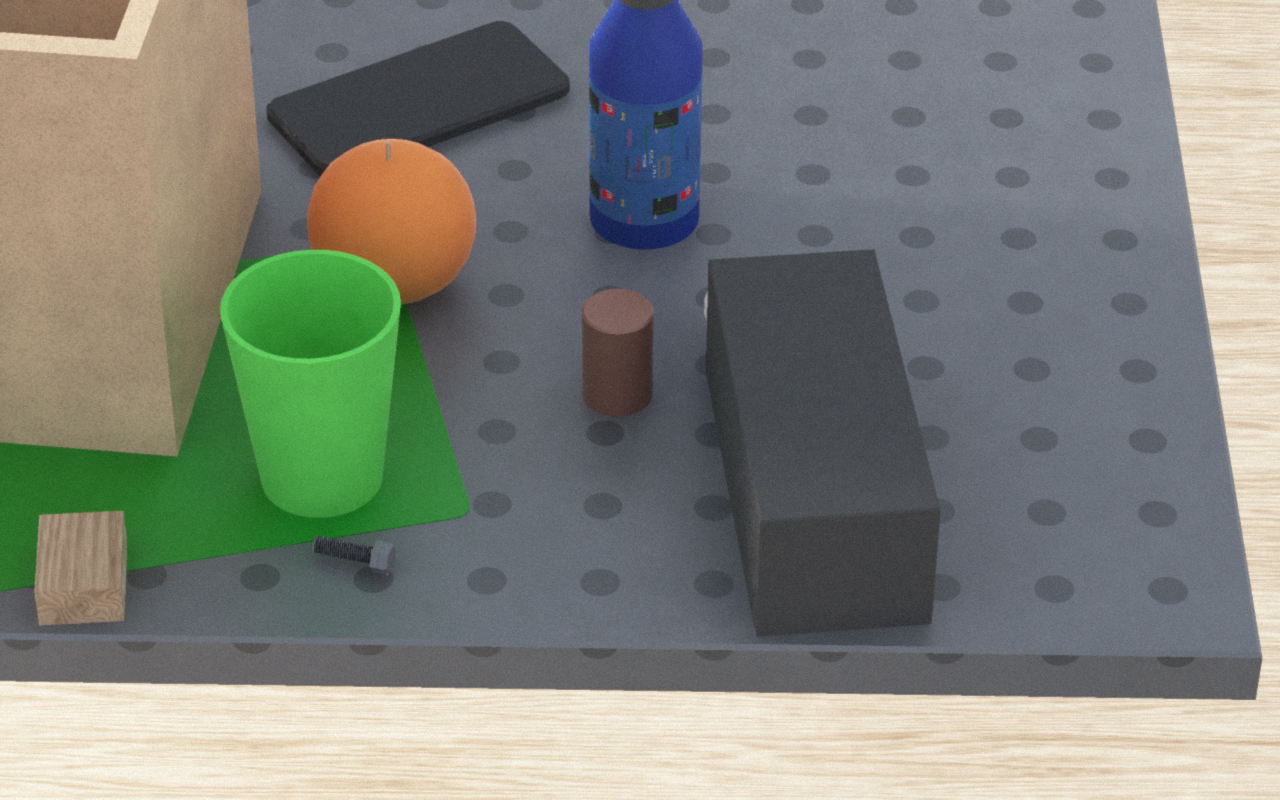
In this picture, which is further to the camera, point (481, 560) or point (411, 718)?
point (411, 718)

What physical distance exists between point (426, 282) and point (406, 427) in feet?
0.253

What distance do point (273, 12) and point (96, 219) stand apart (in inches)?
14.89

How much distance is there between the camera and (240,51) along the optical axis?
5.713 ft

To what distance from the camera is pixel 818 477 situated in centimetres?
155.9

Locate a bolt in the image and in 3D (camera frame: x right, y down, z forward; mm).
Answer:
[359,552], at (-123, 67, 1610)

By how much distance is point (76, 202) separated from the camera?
158.0 cm

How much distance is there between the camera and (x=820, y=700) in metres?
2.815

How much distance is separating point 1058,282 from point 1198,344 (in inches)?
3.05

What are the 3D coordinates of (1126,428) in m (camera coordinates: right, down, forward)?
(0.223, 0.013, 1.688)

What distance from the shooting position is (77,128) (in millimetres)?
1553

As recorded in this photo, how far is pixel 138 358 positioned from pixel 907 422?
0.343m

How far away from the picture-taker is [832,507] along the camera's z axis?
60.83 inches

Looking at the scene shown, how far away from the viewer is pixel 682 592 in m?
1.604

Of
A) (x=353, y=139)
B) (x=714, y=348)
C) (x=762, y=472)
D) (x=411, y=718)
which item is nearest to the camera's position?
(x=762, y=472)

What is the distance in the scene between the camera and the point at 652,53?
1.718 m

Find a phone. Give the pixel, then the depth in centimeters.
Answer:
(420, 94), 186.9 centimeters

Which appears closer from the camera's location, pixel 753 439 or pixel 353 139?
pixel 753 439

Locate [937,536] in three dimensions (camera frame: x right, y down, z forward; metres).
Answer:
(0.126, 0.058, 1.555)
